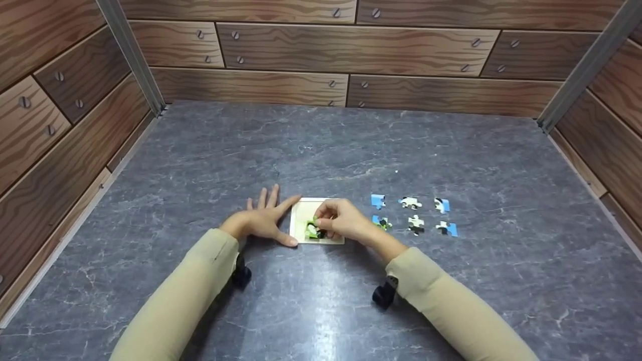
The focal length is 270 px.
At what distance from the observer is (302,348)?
0.418 meters

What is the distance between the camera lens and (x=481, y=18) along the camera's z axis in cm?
64.0

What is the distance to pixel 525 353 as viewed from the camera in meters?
0.341

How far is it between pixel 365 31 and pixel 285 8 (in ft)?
0.672

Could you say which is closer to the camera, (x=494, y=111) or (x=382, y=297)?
(x=382, y=297)

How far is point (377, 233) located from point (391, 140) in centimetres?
37.1

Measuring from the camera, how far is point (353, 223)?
45.7 cm

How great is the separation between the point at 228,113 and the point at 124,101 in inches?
10.76

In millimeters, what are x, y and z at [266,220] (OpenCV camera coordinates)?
(-82, 85, 501)

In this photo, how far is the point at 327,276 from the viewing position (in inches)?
19.31

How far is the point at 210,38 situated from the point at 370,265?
0.686 meters

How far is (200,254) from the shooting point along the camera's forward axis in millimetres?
400

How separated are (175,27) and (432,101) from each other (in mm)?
740

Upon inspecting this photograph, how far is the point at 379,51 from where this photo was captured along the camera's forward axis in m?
0.716

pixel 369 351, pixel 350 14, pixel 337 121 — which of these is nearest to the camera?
pixel 369 351

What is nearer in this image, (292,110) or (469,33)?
(469,33)

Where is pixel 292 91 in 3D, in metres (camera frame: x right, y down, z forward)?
(-0.056, -0.250, 0.822)

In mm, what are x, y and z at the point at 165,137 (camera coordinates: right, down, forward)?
(-396, -102, 745)

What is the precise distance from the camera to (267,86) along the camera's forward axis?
81.5 cm

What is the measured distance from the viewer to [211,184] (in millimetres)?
634

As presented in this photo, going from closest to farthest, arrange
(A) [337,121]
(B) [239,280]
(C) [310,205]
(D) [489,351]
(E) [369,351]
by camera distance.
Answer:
(D) [489,351] < (E) [369,351] < (B) [239,280] < (C) [310,205] < (A) [337,121]

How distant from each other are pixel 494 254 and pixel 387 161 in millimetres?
295

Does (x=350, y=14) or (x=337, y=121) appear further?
(x=337, y=121)
